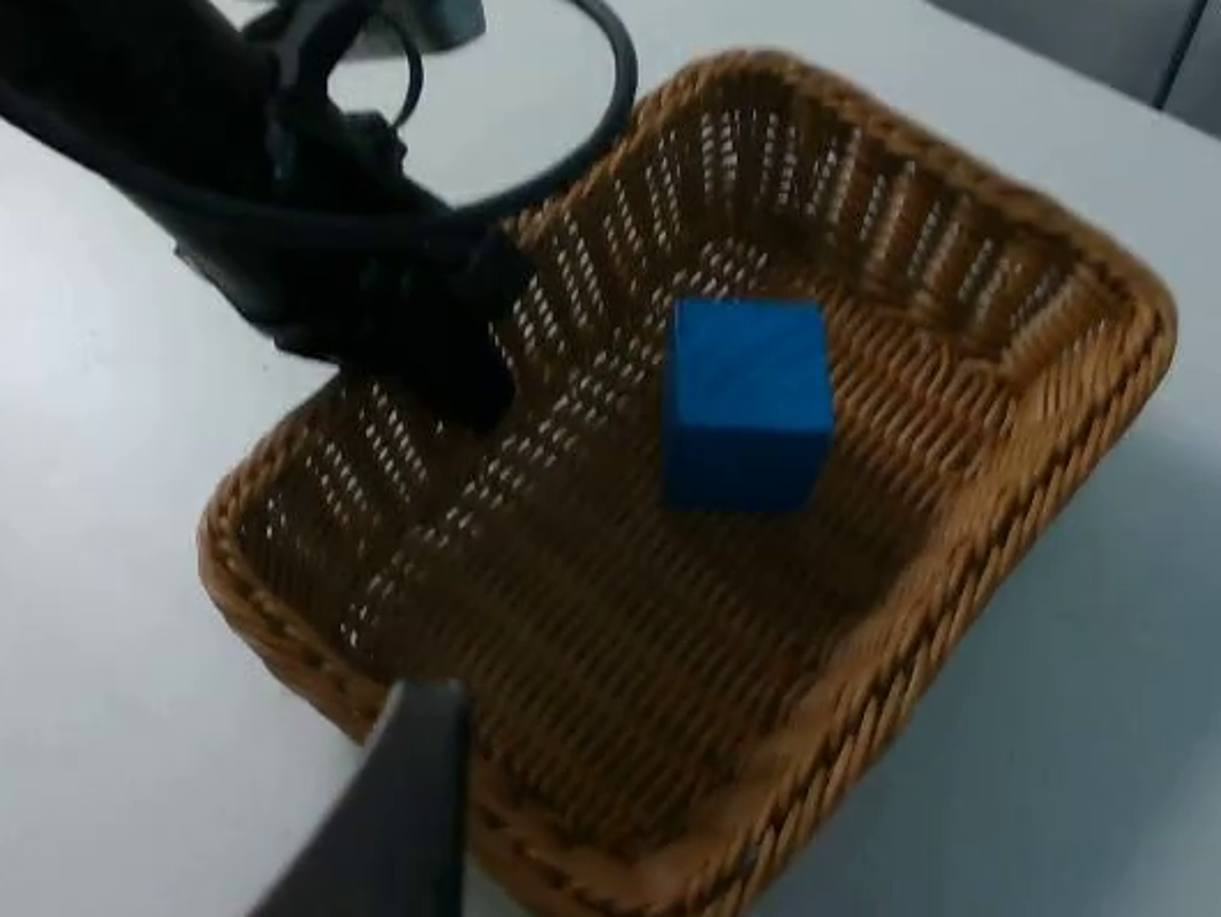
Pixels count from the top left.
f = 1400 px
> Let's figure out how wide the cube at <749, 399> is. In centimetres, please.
5.7 centimetres
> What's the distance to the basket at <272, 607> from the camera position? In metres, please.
0.428 metres
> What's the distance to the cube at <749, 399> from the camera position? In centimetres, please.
47.7 centimetres
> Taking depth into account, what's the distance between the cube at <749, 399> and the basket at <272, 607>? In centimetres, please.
17.4 centimetres
